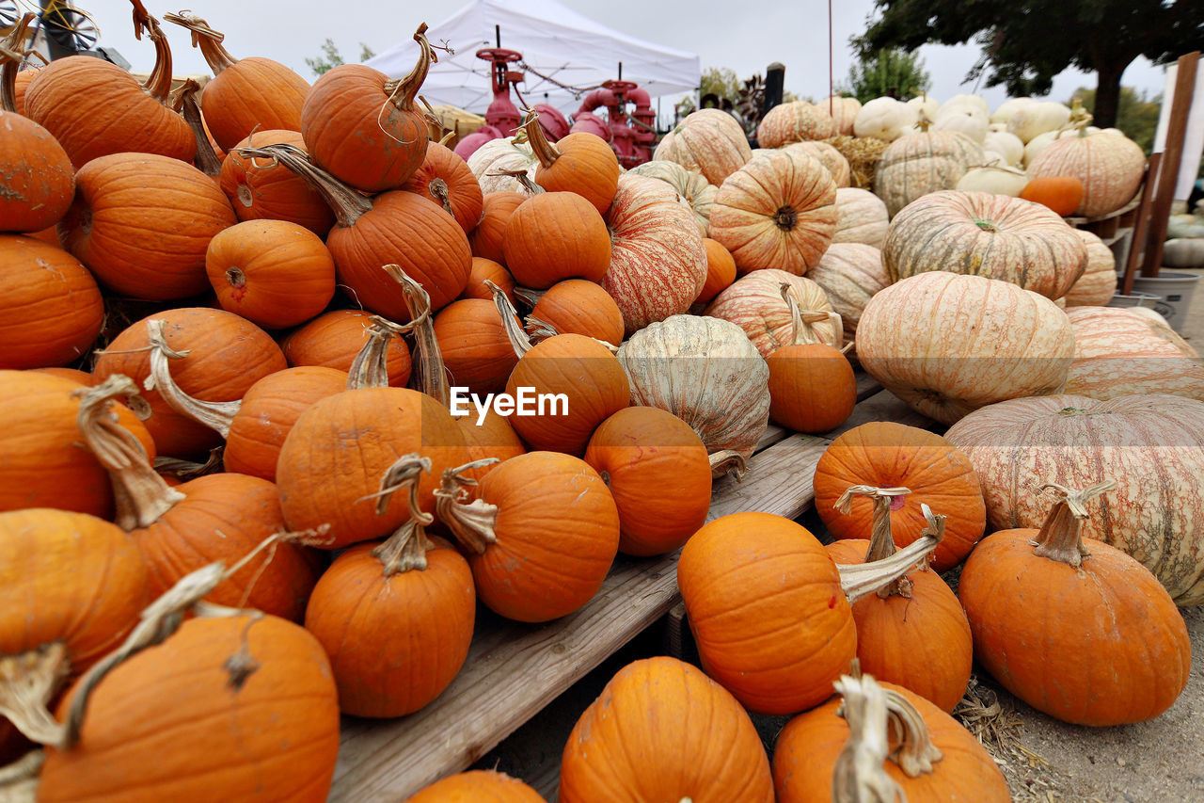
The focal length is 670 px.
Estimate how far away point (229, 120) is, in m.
1.015
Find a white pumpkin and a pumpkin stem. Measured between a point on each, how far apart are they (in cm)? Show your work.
White pumpkin: pixel (993, 181), depth ~ 224.1 cm
Pumpkin stem: pixel (123, 457), depth ~ 61.0 cm
Offset across the image ~ 192.8 cm
Depth offset = 224.1 - 61.0 = 163.1 cm
Total distance = sqrt(offset across the image**2 + depth offset**2) = sqrt(192.8**2 + 163.1**2) = 252.5 cm
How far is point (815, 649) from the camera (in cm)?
71.9
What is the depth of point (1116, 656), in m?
0.814
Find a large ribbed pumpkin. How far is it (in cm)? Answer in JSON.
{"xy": [213, 709], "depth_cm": 49.1}
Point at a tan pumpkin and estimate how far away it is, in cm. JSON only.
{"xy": [958, 346], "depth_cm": 123.3}
